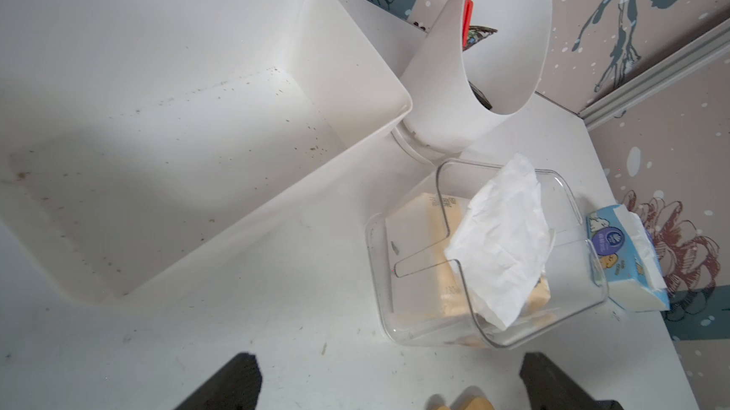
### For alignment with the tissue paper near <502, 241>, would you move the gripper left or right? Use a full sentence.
To grasp the tissue paper near <502, 241>, the jaws have to slide right.

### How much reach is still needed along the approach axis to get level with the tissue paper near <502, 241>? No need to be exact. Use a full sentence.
In the pointing direction, the distance still to close between the jaws and the tissue paper near <502, 241> is 4 inches.

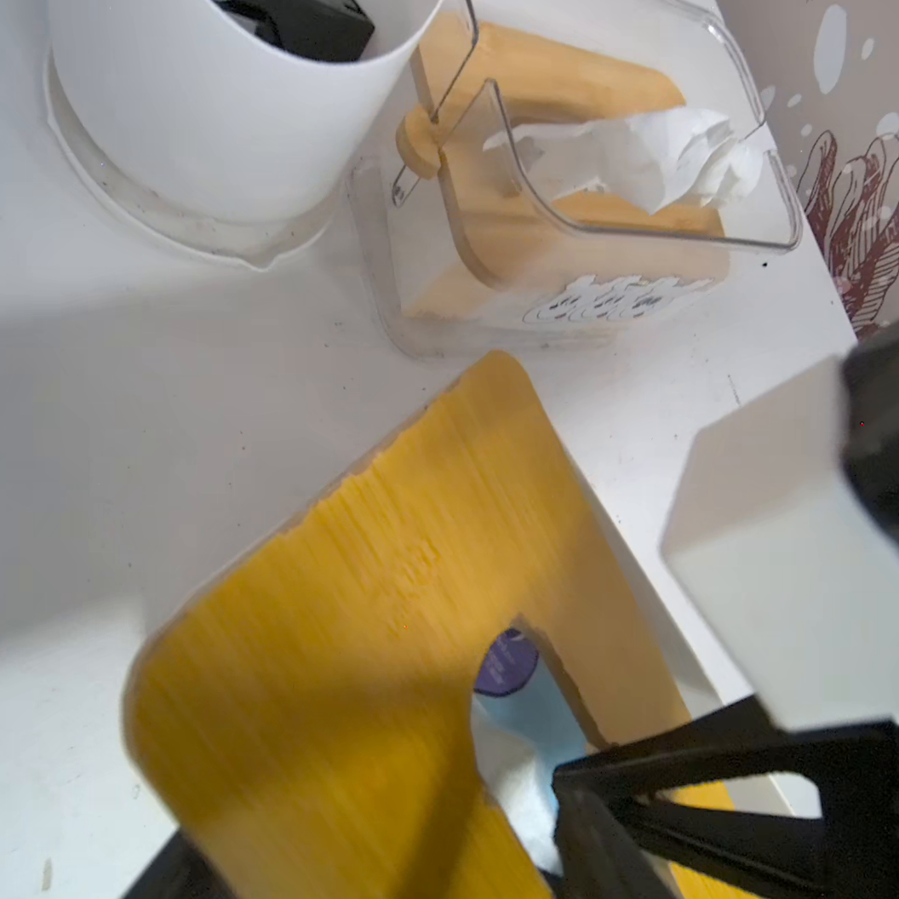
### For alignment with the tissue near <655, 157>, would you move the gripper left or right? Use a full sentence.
To grasp the tissue near <655, 157>, the jaws have to slide right.

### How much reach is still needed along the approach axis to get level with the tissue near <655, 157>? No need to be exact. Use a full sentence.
In the pointing direction, the distance still to close between the jaws and the tissue near <655, 157> is 6 inches.

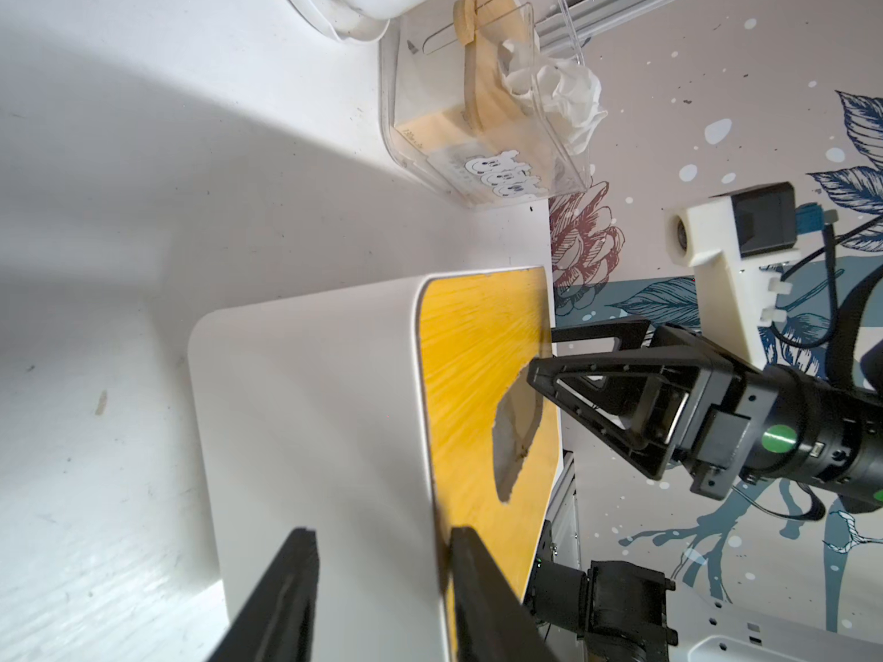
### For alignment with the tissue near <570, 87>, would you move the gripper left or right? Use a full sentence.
To grasp the tissue near <570, 87>, the jaws have to slide right.

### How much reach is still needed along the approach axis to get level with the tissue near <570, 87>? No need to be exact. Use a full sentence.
In the pointing direction, the distance still to close between the jaws and the tissue near <570, 87> is 8 inches.

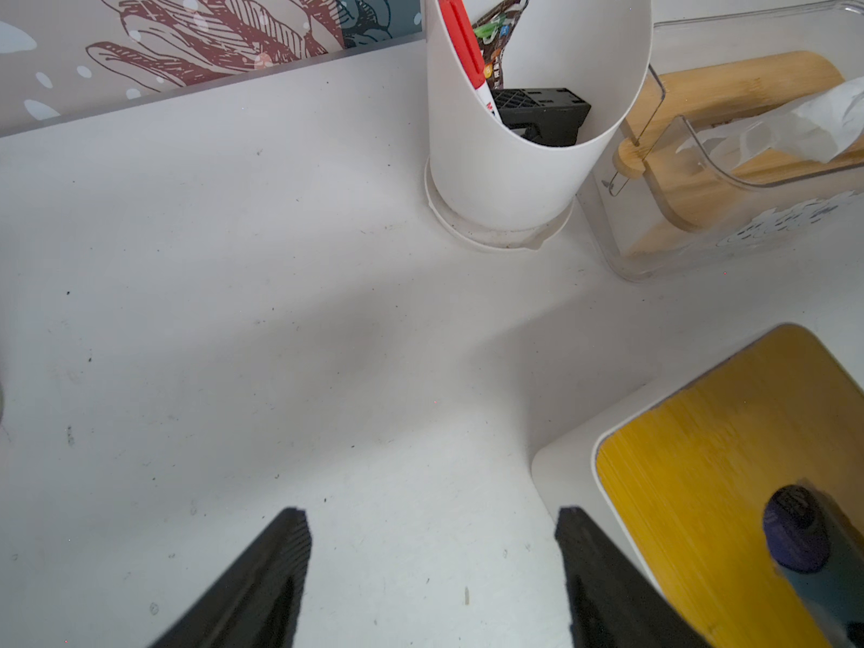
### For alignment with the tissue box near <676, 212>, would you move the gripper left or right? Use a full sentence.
To grasp the tissue box near <676, 212>, the jaws have to slide right.

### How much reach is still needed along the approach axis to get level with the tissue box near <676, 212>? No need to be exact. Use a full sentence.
In the pointing direction, the distance still to close between the jaws and the tissue box near <676, 212> is 6 inches.

